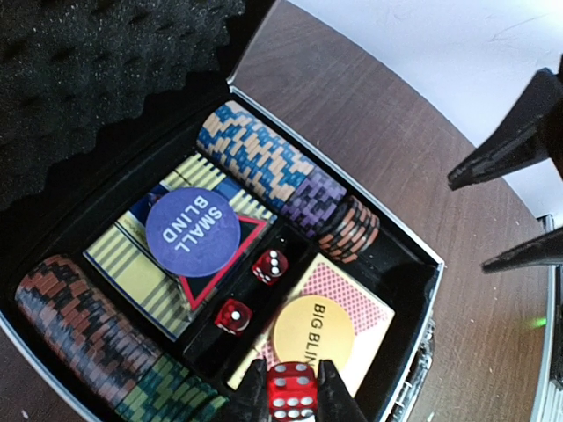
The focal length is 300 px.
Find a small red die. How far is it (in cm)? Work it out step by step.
Pixel: (273, 264)
Edge pixels: (258, 279), (282, 253)
Size in pixels = √((282 - 258)² + (279 - 253)²) = 35 px
Real size ≈ 2.0 cm
Distance from the camera = focal length × real size / size in pixels = 300 × 2.0 / 35 = 17.1 cm
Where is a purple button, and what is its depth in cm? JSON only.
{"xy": [192, 224], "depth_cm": 13.8}
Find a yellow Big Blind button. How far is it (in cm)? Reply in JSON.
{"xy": [313, 329], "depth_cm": 14.8}
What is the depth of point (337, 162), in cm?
24.6
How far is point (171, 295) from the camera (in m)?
0.134
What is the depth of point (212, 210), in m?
0.145
